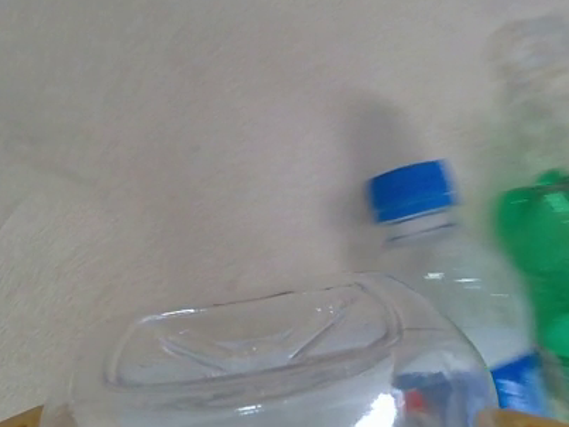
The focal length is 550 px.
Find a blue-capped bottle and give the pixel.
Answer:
(429,250)

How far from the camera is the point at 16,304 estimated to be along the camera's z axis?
181mm

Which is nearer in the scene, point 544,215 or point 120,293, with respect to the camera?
point 120,293

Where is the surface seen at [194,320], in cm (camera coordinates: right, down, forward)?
(-3.3, 3.9, 19.9)

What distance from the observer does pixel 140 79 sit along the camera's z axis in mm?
203

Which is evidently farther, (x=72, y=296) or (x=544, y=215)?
(x=544, y=215)

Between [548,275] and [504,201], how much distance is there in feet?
0.12

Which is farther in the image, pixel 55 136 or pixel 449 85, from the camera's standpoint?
pixel 449 85

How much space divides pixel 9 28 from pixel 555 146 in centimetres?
24.0

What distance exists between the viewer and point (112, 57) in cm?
20.0

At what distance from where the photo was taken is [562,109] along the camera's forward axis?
0.27 metres

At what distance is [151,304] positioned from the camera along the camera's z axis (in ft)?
0.64

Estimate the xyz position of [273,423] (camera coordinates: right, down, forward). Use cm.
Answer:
(-0.2, 2.8, 7.3)

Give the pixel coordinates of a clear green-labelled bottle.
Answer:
(253, 371)

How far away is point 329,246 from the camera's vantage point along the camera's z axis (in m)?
0.22

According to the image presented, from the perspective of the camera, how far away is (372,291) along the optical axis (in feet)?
0.72

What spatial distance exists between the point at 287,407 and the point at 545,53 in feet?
0.84

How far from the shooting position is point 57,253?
0.19 metres

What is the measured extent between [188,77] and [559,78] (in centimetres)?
18.2
